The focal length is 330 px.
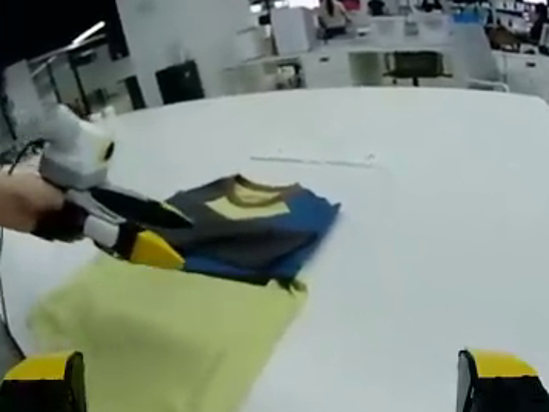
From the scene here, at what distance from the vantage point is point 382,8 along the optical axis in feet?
17.241

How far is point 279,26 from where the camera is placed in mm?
2394

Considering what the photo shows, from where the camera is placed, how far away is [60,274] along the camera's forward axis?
0.465 metres

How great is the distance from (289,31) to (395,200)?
238.9cm

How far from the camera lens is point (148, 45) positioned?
2981 mm

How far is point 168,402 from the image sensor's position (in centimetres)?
25.0

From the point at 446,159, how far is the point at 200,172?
49.9cm

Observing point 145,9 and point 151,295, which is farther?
point 145,9

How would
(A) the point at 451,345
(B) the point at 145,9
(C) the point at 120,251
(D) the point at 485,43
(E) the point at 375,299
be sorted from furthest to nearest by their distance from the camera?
(B) the point at 145,9, (D) the point at 485,43, (E) the point at 375,299, (C) the point at 120,251, (A) the point at 451,345

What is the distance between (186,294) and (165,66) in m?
3.242

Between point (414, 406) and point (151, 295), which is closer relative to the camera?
point (414, 406)

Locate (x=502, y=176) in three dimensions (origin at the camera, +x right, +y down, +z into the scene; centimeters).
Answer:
(37.9, -5.2, 44.6)

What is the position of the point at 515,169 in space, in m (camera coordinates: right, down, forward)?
(0.421, -0.065, 0.453)

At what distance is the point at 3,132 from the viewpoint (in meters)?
4.052

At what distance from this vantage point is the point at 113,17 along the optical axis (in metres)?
3.001

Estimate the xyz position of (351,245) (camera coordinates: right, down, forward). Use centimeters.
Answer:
(9.6, 4.9, 39.7)

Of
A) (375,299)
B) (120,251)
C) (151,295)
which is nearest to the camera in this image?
(120,251)

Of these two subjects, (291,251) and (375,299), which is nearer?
(375,299)

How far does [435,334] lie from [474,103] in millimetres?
771

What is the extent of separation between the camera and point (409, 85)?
2.995m

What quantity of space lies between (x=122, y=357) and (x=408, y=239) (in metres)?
0.366

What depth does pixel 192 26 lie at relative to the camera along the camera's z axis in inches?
109.19

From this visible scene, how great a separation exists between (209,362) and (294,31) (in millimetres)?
2618
